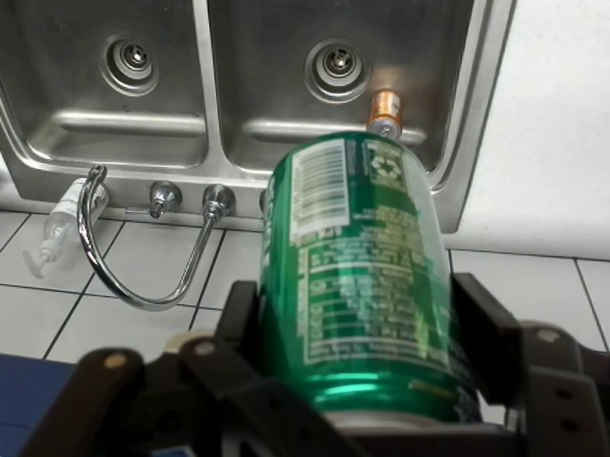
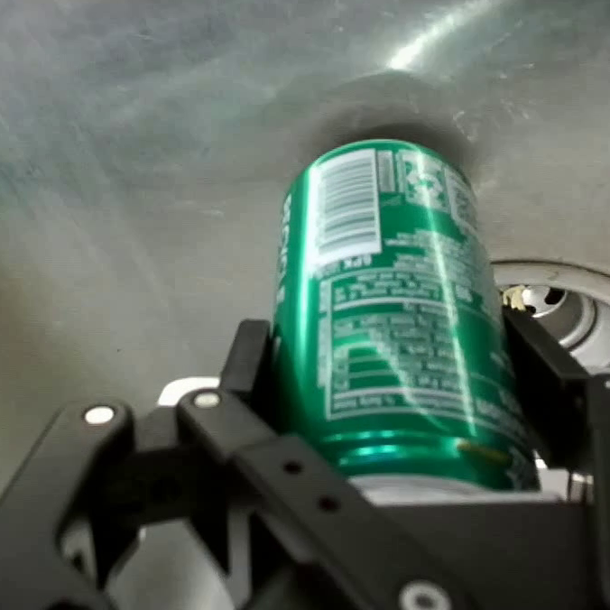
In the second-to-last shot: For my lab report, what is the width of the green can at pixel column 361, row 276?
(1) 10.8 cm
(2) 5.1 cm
2
